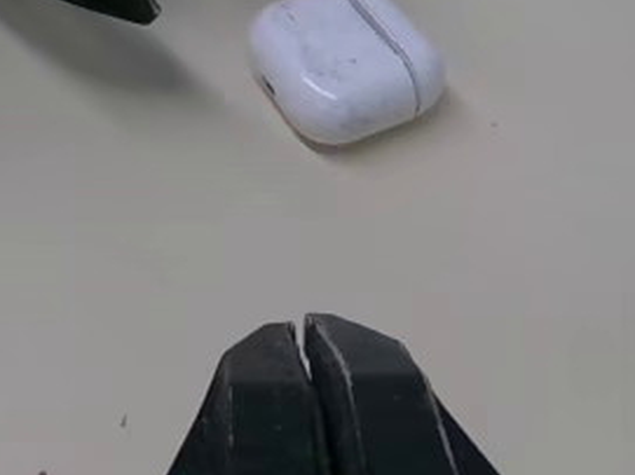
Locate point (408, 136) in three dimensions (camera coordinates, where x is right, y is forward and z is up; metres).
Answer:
(0.025, 0.261, 0.028)

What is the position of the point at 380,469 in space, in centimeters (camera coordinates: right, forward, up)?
(0.5, 6.8, -1.7)

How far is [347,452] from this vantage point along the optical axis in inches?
2.76

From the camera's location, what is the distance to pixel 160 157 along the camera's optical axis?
0.250 metres

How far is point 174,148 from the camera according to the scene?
252 mm

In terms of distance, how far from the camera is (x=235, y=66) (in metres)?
0.272

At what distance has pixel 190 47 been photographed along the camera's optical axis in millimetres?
275

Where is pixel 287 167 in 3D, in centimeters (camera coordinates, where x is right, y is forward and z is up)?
(-0.9, 25.1, 1.9)

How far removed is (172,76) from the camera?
0.879ft

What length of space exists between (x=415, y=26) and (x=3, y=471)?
164 mm

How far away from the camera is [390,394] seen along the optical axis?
7.6cm

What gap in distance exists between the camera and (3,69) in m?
0.266

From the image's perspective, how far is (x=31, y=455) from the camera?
0.624 ft
